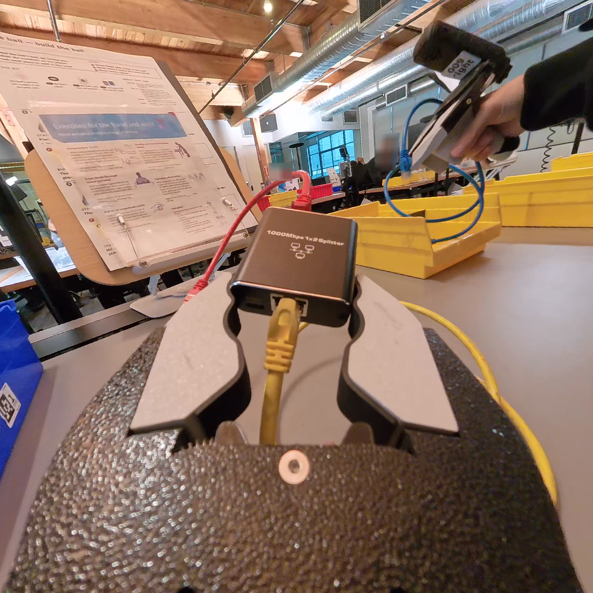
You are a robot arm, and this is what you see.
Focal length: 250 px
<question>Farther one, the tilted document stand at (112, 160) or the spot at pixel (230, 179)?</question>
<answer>the spot at pixel (230, 179)</answer>
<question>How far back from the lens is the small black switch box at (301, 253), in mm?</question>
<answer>117 mm</answer>
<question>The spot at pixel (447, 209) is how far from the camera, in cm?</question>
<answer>52.2 cm</answer>
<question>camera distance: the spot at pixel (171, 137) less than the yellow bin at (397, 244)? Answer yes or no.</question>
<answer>no</answer>
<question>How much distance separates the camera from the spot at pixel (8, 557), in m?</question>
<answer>0.150 m</answer>
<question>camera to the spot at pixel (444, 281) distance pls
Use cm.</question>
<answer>39.1 cm</answer>
